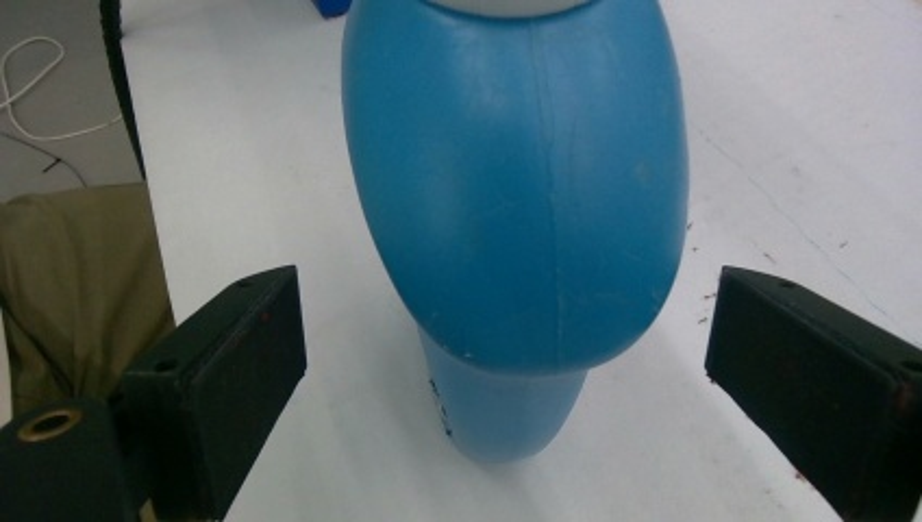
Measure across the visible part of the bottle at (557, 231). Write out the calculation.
Real size ≈ 4.4 cm
Opposite edges: (370, 231), (683, 231)
Size in pixels = 683 − 370 = 313 px
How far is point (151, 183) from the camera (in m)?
0.270
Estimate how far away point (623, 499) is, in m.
0.184
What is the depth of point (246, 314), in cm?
7.6
